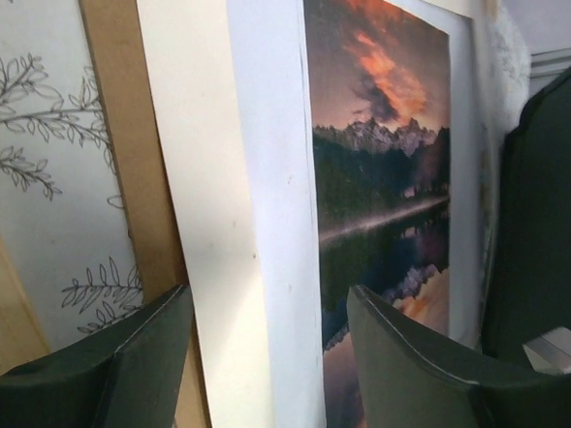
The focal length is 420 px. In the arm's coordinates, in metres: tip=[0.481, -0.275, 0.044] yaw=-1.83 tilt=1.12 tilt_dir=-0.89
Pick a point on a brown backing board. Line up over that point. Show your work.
Brown backing board: pixel (128, 67)
Where the gripper would land: (220, 281)
Error right in the picture: about -0.039 m
Error up in the picture: about 0.073 m
Picture right, in the arm's axes = (cos(yaw), sin(yaw)) = (cos(-1.83), sin(-1.83)) = (-0.256, -0.967)
Picture up, in the arm's axes = (-sin(yaw), cos(yaw)) = (0.967, -0.256)
Move = error right * picture right + error up * picture up = -0.039 * (-0.256, -0.967) + 0.073 * (0.967, -0.256) = (0.081, 0.019) m
Target = tip + move = (0.481, -0.275) + (0.081, 0.019) = (0.562, -0.256) m
Distance to move = sqrt(0.081^2 + 0.019^2) = 0.083 m
Lined up before moving (within 0.02 m)? 0.083 >= 0.02, so no
